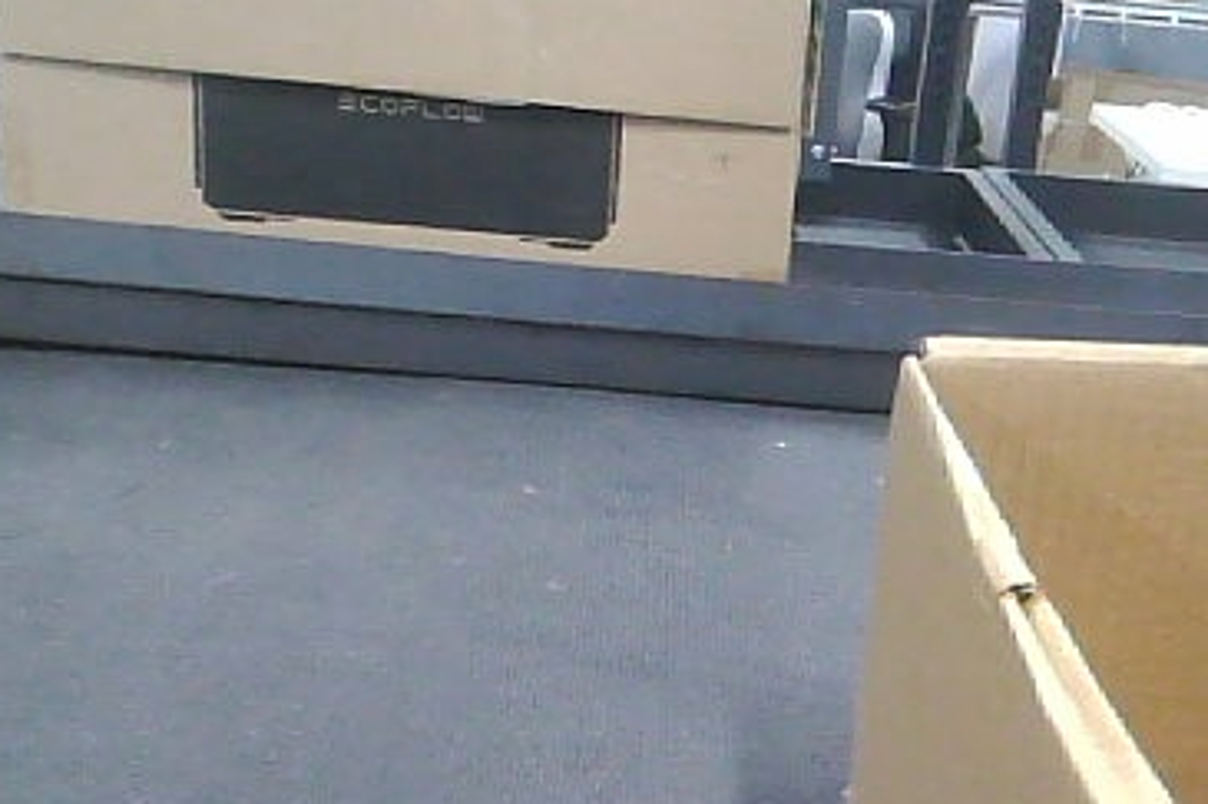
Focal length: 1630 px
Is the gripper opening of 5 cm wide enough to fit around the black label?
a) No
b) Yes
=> a
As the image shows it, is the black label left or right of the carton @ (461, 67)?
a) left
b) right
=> a
